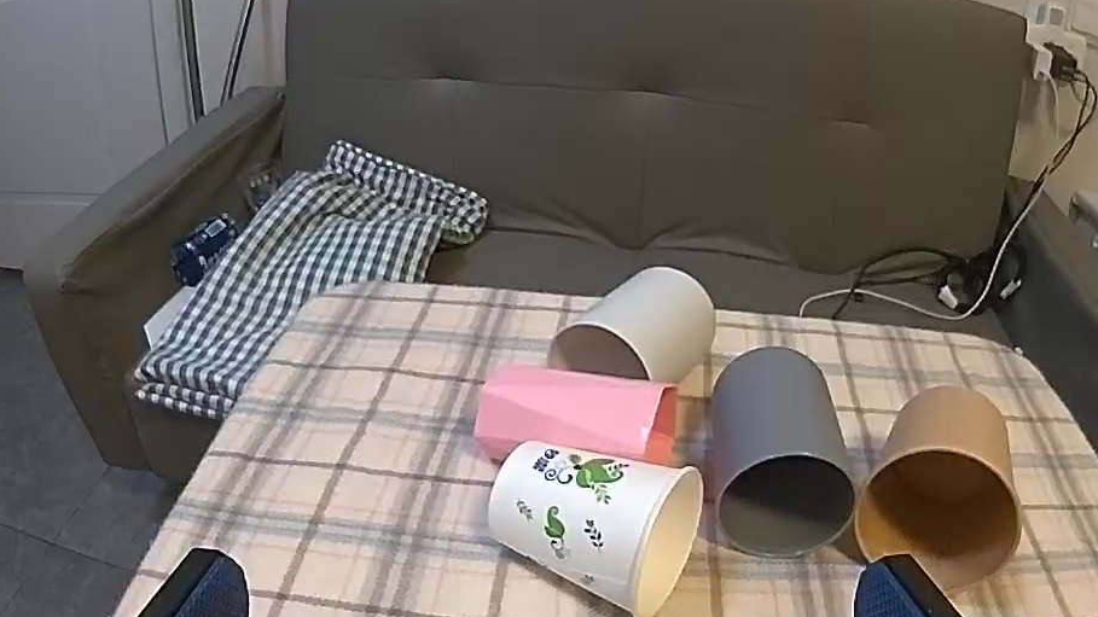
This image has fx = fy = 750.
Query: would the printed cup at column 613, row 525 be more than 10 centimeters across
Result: No.
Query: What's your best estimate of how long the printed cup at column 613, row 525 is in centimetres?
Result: Approx. 9.8 centimeters.
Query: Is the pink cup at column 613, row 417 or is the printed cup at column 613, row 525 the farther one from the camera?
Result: The pink cup.
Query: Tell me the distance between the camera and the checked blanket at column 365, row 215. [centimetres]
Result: Approx. 100.6 centimeters.
